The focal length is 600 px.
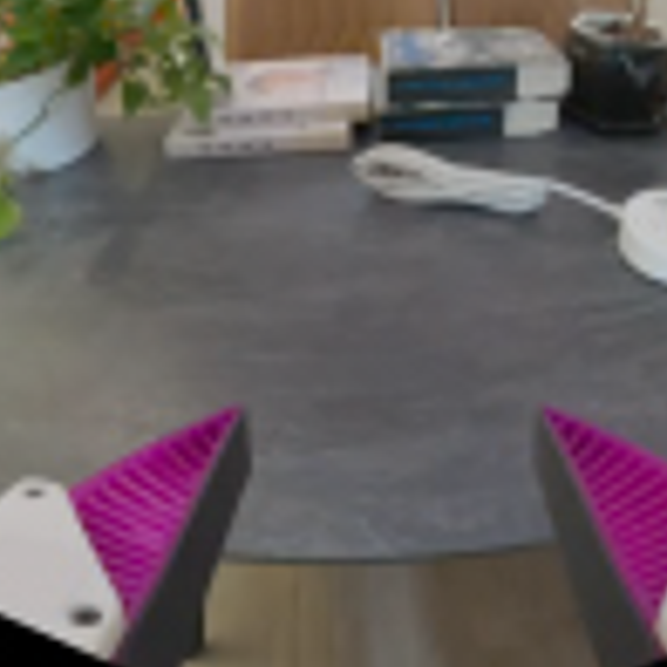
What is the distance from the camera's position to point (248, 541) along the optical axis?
333 mm

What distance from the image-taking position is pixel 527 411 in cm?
37.2

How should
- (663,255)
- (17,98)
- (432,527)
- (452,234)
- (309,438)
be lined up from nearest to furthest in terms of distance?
(432,527), (309,438), (663,255), (452,234), (17,98)

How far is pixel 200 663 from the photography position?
1.008 metres

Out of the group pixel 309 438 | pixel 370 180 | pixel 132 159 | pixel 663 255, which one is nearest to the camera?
pixel 309 438

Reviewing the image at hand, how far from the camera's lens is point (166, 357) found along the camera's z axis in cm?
44.2

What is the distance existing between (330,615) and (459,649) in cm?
24.9

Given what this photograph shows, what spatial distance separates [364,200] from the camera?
55.8 cm

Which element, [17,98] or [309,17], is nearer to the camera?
[17,98]

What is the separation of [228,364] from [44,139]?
1.405 ft

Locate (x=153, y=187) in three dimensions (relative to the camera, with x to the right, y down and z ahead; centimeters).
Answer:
(-19.9, -15.1, 61.6)

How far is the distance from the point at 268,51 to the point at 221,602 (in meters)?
1.096

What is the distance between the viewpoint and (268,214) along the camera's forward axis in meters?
0.560

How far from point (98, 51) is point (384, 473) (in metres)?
0.550

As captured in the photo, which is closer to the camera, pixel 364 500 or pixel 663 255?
pixel 364 500

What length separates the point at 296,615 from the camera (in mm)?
1070

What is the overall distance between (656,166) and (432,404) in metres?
0.381

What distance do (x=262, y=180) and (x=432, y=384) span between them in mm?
314

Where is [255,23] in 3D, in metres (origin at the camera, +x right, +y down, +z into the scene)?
(-0.159, -0.577, 1.016)

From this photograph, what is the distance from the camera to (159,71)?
63.2 cm

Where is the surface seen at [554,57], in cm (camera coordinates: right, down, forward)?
(24.3, -29.3, 56.7)

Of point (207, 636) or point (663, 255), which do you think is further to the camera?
point (207, 636)

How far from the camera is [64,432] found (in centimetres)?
39.6
